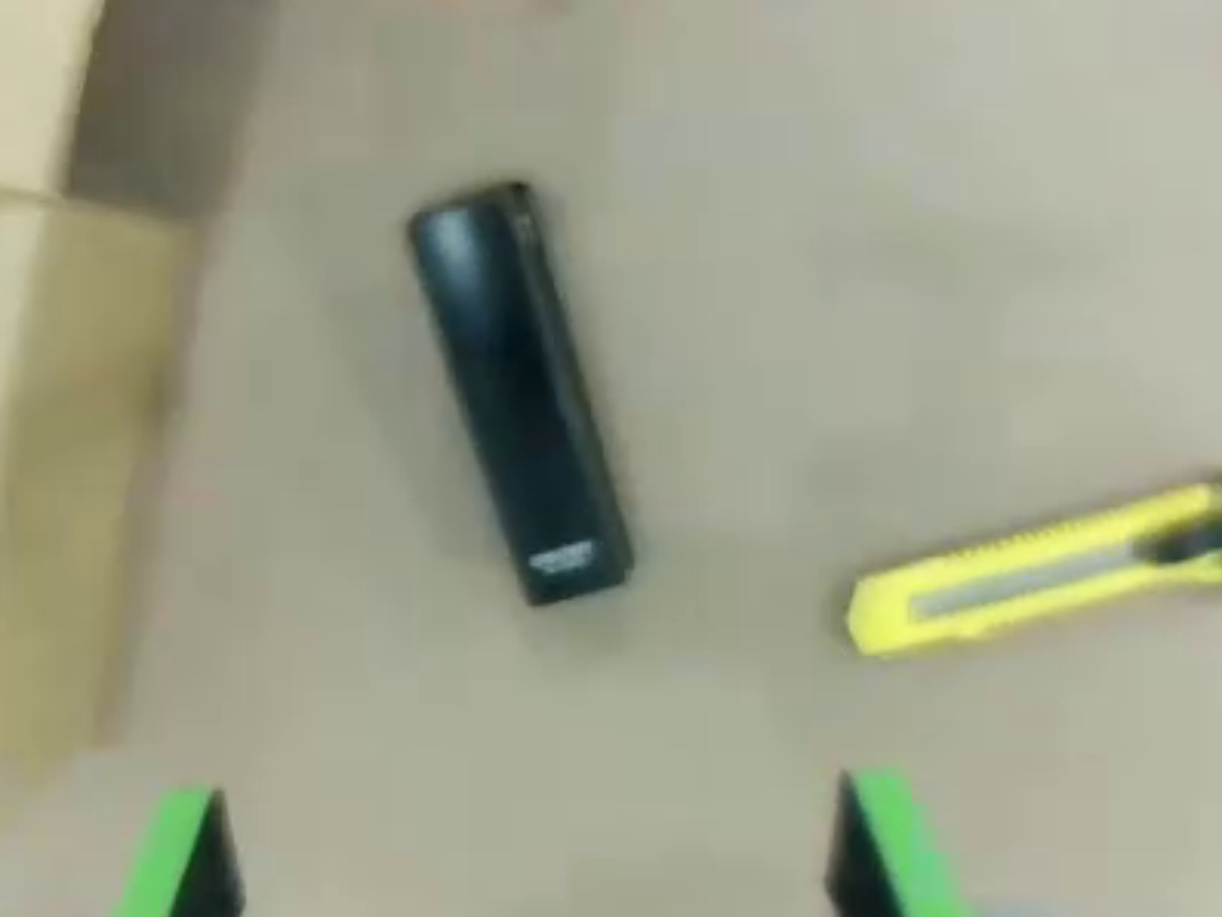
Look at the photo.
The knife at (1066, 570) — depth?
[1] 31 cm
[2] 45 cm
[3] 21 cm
[1] 31 cm
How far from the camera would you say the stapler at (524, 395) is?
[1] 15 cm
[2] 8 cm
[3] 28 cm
[3] 28 cm
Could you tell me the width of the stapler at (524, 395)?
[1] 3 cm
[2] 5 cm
[1] 3 cm
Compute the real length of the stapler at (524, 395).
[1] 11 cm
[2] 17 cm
[1] 11 cm
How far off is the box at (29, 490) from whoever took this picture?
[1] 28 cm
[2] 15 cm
[1] 28 cm
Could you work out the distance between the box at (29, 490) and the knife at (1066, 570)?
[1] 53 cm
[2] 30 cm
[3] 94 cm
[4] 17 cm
[2] 30 cm
